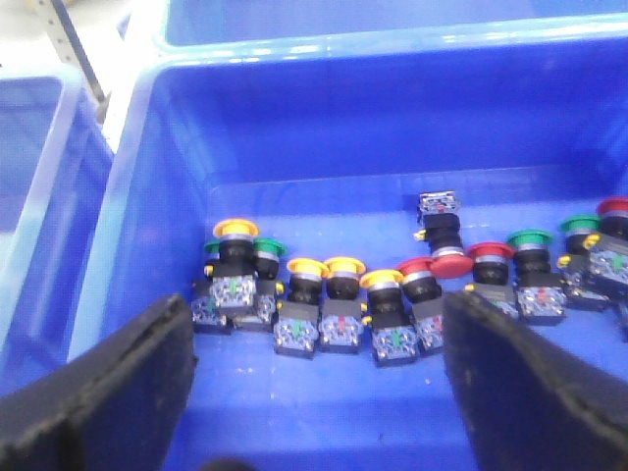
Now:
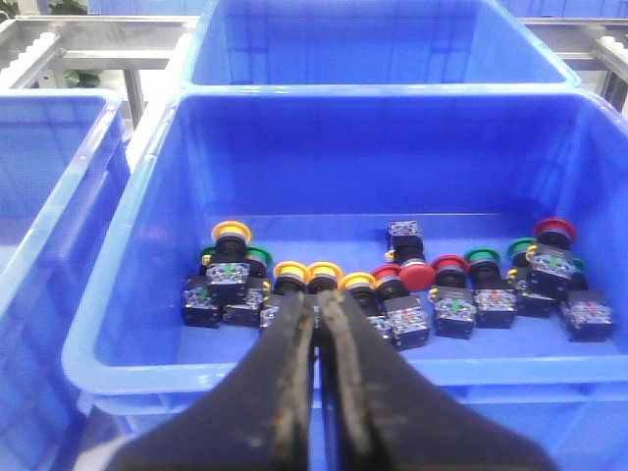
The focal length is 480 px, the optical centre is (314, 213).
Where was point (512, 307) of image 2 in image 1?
[561, 310]
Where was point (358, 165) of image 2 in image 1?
[383, 128]
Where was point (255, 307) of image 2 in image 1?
[268, 319]
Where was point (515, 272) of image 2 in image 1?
[568, 260]
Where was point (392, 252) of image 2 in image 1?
[422, 232]
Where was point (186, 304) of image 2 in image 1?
[193, 317]
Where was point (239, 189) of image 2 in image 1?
[243, 159]
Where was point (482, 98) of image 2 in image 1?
[549, 46]
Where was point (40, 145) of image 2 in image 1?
[4, 129]
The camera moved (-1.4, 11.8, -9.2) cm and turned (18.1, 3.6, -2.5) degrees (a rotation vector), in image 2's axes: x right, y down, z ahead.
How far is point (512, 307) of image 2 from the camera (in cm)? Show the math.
Same point in image 1: (561, 310)
Lens distortion: small
With the camera's turn undone = (561, 310) rotated by (-18.1, -3.6, 2.5) degrees = (544, 490)
Disparity in y = 490 - 307 = 183 px
Pixels from centre = 490 - 213 = 277 px
Depth = (focal length * move down - pixels from centre * move ahead) / disparity = (480 * 11.8 - 277 * (-9.2)) / 183 = (5664 - (-2548.4)) / 183 = 8212.4 / 183 = 44.9 cm
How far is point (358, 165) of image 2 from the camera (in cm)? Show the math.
Same point in image 1: (383, 128)
Lens distortion: small
With the camera's turn undone = (383, 128) rotated by (-18.1, -3.6, 2.5) degrees = (352, 283)
Disparity in y = 283 - 165 = 118 px
Pixels from centre = 283 - 213 = 70 px
Depth = (focal length * move down - pixels from centre * move ahead) / disparity = (480 * 11.8 - 70 * (-9.2)) / 118 = (5664 - (-644)) / 118 = 6308 / 118 = 53.5 cm
